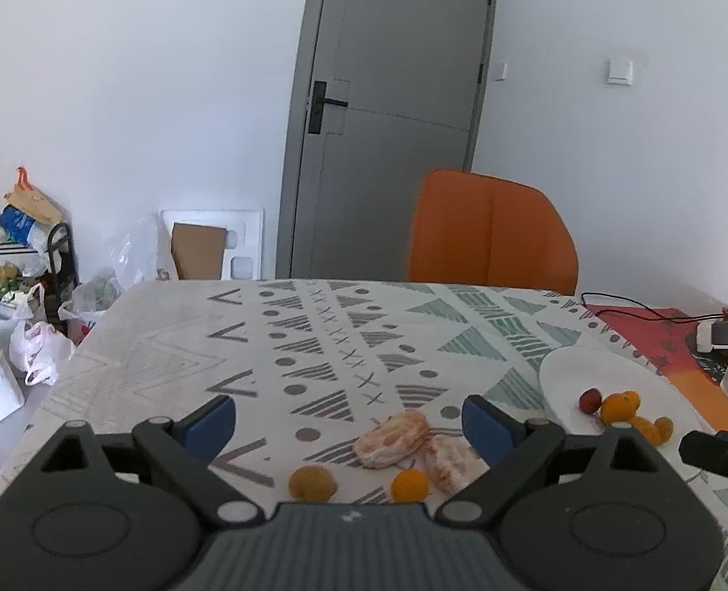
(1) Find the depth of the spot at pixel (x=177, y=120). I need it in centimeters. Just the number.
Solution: 133.3
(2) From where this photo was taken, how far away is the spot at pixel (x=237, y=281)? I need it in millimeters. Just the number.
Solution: 483
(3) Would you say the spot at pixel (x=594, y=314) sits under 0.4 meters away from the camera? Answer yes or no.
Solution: No
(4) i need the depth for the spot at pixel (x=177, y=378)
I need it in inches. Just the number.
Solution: 11.6
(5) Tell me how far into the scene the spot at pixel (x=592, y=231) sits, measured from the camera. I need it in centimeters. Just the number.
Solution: 107.1
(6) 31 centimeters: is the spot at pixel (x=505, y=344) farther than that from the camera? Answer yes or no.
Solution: Yes
